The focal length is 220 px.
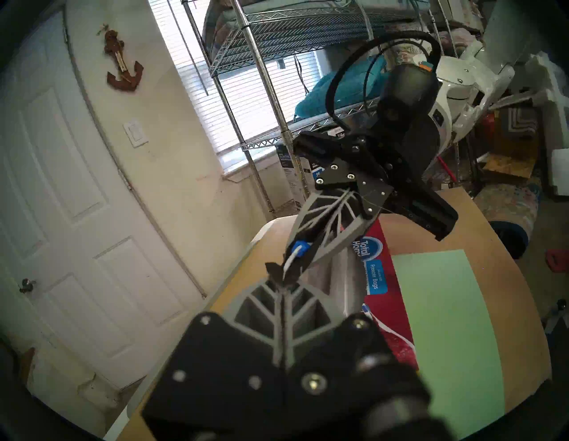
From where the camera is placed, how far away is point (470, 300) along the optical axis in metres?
0.213

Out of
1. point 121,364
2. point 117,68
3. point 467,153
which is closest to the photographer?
point 117,68

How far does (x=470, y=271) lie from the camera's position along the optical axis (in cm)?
24.6

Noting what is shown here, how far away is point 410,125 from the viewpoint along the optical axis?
13.5cm

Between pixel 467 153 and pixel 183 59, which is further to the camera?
pixel 467 153

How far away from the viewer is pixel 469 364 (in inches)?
6.19

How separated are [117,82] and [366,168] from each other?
1.106 meters

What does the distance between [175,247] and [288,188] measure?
2.268 ft

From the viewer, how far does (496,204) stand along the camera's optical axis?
3.959 ft

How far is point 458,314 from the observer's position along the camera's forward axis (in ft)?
0.678

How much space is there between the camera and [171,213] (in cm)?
100.5

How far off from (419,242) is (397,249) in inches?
1.48

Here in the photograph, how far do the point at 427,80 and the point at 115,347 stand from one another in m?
1.575

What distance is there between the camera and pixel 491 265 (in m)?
0.237

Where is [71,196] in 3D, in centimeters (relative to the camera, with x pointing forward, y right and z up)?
(80.1, -94.4, 10.2)

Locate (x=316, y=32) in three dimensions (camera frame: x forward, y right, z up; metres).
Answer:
(0.850, 0.145, 0.829)

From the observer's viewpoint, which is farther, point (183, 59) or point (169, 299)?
point (169, 299)

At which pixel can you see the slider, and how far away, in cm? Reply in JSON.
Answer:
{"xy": [300, 247], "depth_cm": 14.1}
